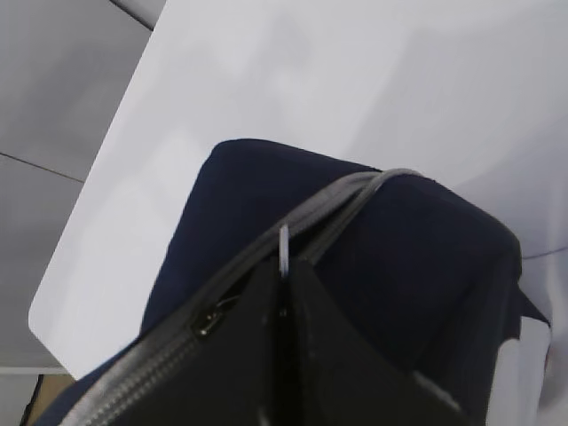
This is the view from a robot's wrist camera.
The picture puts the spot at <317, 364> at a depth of 71 millimeters.
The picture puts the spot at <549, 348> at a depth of 265 millimeters.
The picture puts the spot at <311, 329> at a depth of 82 millimeters.
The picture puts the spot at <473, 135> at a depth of 330 millimeters.
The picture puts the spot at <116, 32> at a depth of 1052 millimeters.
